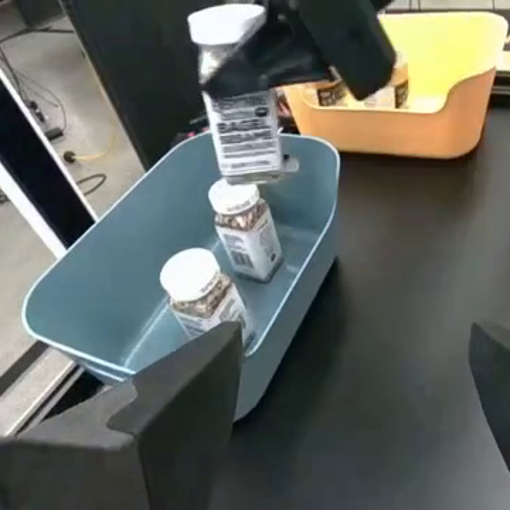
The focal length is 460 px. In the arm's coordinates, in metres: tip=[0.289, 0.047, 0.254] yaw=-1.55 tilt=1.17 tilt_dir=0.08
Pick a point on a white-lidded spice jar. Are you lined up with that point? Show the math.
White-lidded spice jar: at (238, 105)
Where the gripper would land if lowered vertically: below the image
Offset right in the image ≈ -0.062 m
Offset up in the image ≈ 0.203 m
Image right, in the arm's axes = (cos(yaw), sin(yaw)) = (cos(-1.55), sin(-1.55)) = (0.021, -1.000)
Image up, in the arm's axes = (-sin(yaw), cos(yaw)) = (1.000, 0.021)
Move = offset right × image right + offset up × image up = -0.062 × (0.021, -1.000) + 0.203 × (1.000, 0.021) = (0.202, 0.066) m
Goal = tip + move = (0.289, 0.047) + (0.202, 0.066) = (0.491, 0.113) m
Length of the move = √(0.202² + 0.066²) = 0.213 m
Lined up (within 0.02 m)? 0.213 ≥ 0.02, so no
